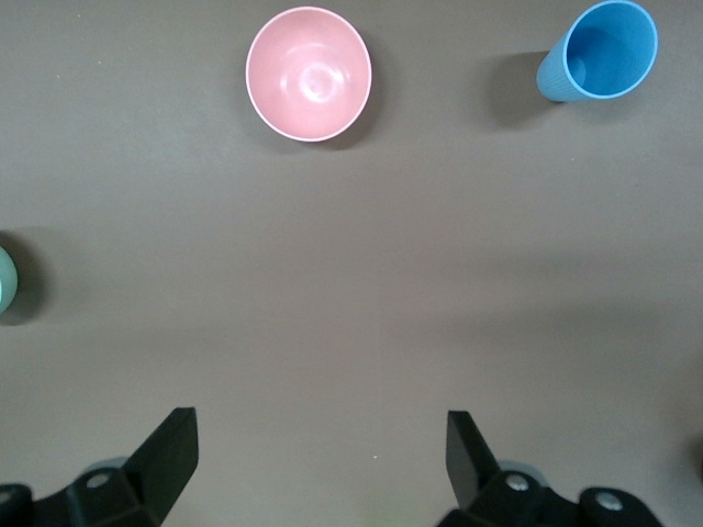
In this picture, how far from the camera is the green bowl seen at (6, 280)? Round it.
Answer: 54cm.
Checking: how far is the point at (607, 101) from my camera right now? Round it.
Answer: 49cm.
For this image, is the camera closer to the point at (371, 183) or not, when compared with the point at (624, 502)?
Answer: No.
